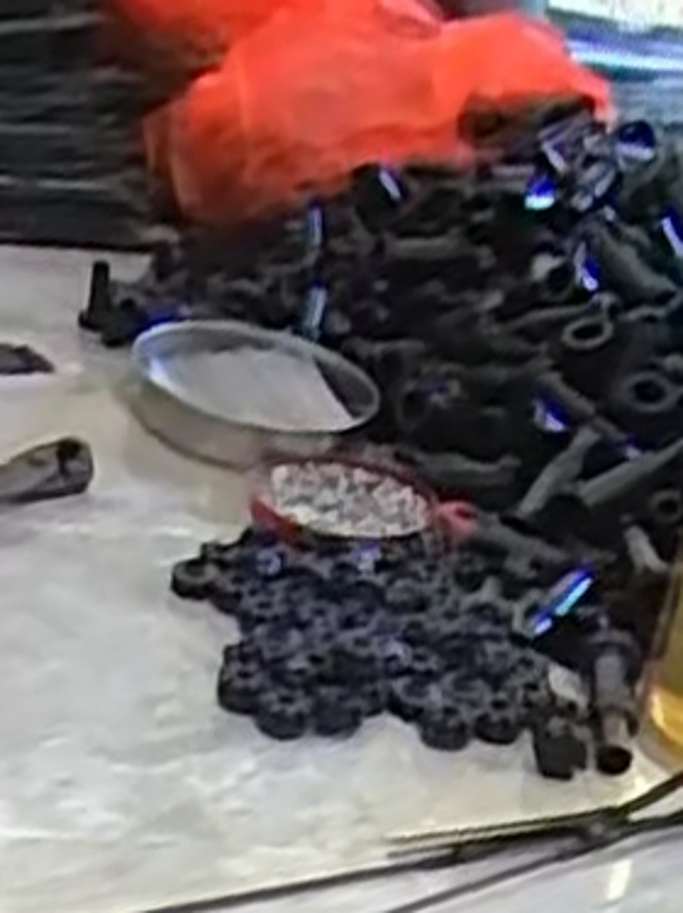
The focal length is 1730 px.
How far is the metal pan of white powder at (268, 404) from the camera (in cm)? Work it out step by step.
Endpoints: (127, 368), (374, 417)
Real size ≈ 12.2 cm
Apparent size = √((374 - 127)² + (417 - 368)²) = 252 px
Distance from the camera = focal length × real size / apparent size = 1730 × 12.2 / 252 = 83.8 cm
